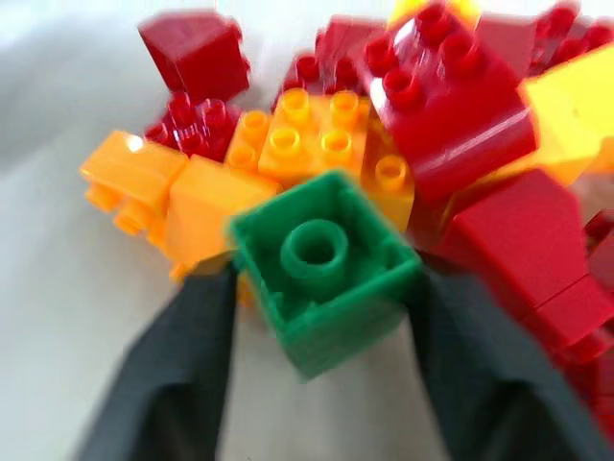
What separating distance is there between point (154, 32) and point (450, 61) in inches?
4.87

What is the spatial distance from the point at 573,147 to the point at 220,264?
100 mm

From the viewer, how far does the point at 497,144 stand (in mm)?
95

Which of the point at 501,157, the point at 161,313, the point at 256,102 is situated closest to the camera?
the point at 161,313

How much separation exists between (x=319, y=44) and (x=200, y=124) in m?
0.061

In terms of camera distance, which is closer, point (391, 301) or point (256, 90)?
point (391, 301)

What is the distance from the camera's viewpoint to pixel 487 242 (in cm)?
9.1

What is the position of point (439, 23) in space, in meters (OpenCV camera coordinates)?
(0.038, -0.056, 0.102)

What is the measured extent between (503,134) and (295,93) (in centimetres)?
6.0

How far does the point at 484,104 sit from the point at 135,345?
0.312 ft

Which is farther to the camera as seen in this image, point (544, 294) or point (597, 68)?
point (597, 68)

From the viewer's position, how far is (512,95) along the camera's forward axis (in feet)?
0.301

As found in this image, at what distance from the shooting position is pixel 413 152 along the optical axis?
9.9 cm

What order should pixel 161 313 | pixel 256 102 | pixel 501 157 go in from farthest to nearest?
1. pixel 256 102
2. pixel 501 157
3. pixel 161 313

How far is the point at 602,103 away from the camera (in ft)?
0.368

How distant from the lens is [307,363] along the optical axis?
0.089 m

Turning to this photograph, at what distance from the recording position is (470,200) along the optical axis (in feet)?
0.351

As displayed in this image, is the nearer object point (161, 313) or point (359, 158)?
point (161, 313)

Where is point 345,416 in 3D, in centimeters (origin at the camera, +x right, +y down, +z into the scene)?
(1.0, 4.4, 8.9)

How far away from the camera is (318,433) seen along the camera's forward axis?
8.9 cm

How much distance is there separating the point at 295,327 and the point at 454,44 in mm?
82

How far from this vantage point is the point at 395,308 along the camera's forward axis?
8.6 centimetres

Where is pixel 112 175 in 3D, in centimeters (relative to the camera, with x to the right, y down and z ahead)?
(-5.7, -1.6, 11.3)
